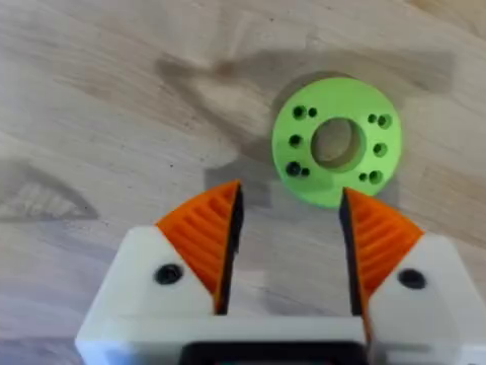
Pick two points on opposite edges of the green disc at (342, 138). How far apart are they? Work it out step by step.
True size ≈ 8.8 cm
Opposite edges: (274, 161), (398, 120)
Size in the image = √((398 - 274)² + (161 - 120)²) = 131 px
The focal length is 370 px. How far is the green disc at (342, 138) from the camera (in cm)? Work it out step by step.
Depth = focal length × true size / size in the image = 370 × 8.8 / 131 = 24.9 cm
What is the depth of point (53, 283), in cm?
27.7
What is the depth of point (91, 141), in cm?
26.0
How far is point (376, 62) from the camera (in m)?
0.26
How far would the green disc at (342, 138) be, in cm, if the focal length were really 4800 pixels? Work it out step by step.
Depth = focal length × true size / size in the image = 4800 × 8.8 / 131 = 322.4 cm
